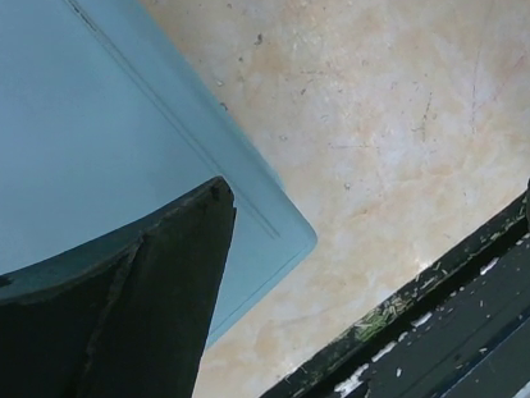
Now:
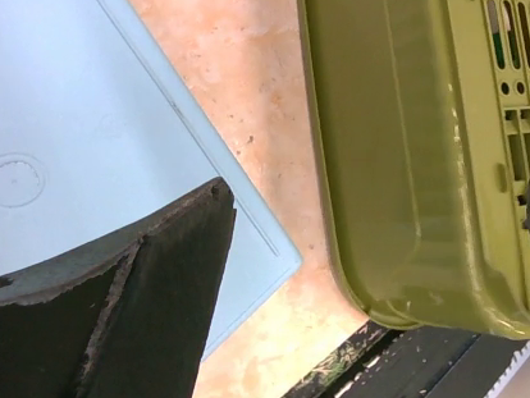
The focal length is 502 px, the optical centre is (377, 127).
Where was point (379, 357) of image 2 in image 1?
[431, 314]
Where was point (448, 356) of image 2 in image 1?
[519, 310]
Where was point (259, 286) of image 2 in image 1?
[244, 286]
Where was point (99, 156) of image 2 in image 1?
out of view
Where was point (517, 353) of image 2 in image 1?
out of view
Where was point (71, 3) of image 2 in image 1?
out of view
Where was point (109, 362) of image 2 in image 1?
on the gripper
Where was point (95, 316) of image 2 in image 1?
on the gripper
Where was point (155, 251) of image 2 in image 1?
on the gripper
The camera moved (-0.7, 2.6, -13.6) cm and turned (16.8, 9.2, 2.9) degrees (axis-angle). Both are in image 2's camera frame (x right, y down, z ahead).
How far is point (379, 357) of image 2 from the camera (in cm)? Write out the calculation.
Match in image 1: (431, 314)
Lens distortion: small
Corrected for the turn = (431, 314) rotated by (-16.8, -9.2, -2.9) degrees = (367, 505)
Disparity in y = 505 - 357 = 148 px
Pixels from centre = 505 - 127 = 378 px
Depth = (focal length * move down - pixels from centre * move ahead) / disparity = (502 * 2.6 - 378 * (-13.6)) / 148 = (1305.2 - (-5140.8)) / 148 = 6446 / 148 = 43.6 cm
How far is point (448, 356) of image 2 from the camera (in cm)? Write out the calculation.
Match in image 1: (519, 310)
Lens distortion: small
Corrected for the turn = (519, 310) rotated by (-16.8, -9.2, -2.9) degrees = (465, 485)
Disparity in y = 485 - 356 = 129 px
Pixels from centre = 485 - 127 = 358 px
Depth = (focal length * move down - pixels from centre * move ahead) / disparity = (502 * 2.6 - 358 * (-13.6)) / 129 = (1305.2 - (-4868.8)) / 129 = 6174 / 129 = 47.9 cm
